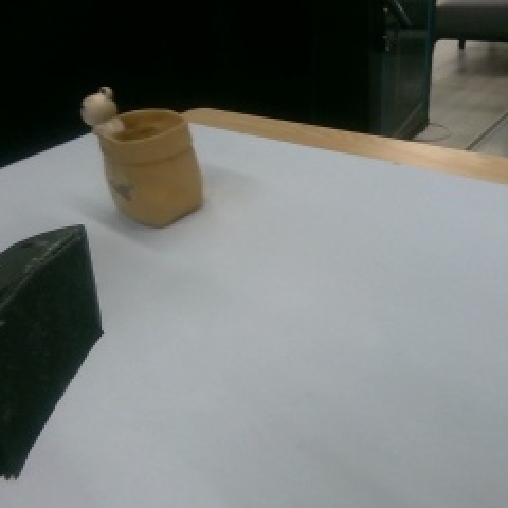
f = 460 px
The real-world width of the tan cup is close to 7.4 centimeters.
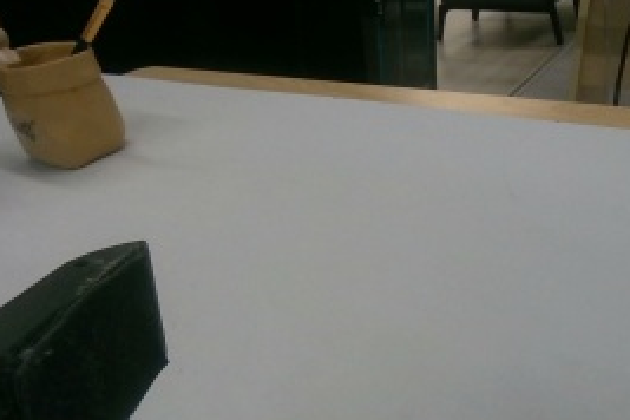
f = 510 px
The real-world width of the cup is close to 7.6 centimeters.
